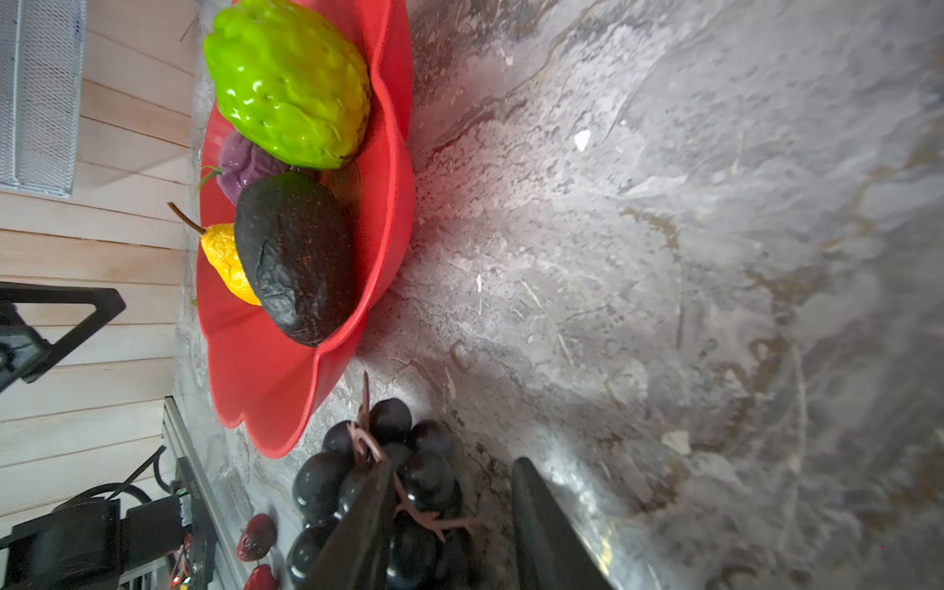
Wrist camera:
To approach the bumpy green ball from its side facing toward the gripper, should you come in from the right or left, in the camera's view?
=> right
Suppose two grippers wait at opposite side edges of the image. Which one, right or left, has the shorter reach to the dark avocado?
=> left
